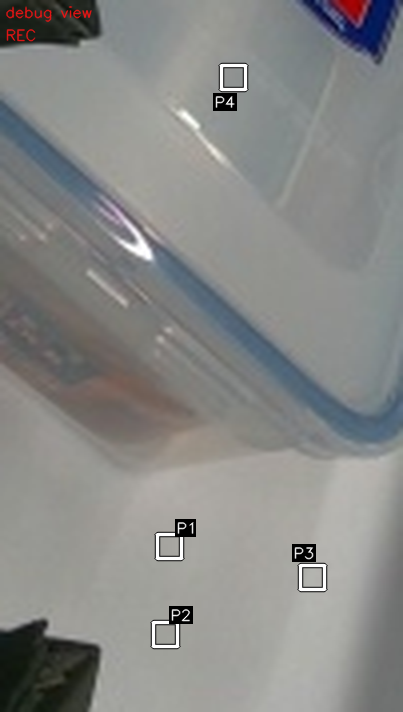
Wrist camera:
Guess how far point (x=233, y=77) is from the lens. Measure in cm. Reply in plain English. Along the camera's viewing axis, point (x=233, y=77) is 15.0cm out.
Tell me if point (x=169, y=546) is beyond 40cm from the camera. no
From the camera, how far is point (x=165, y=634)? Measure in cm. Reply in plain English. Point (x=165, y=634) lies at roughly 20.2cm from the camera.
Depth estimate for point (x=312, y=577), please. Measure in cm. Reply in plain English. From the viewpoint of this photo, point (x=312, y=577) is 23.4cm away.
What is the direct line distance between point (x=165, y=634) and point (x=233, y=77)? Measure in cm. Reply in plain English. A straight line from point (x=165, y=634) to point (x=233, y=77) would be 12.3cm long.
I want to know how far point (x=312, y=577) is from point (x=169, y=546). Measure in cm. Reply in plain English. Between point (x=312, y=577) and point (x=169, y=546), the distance is 4.6cm.
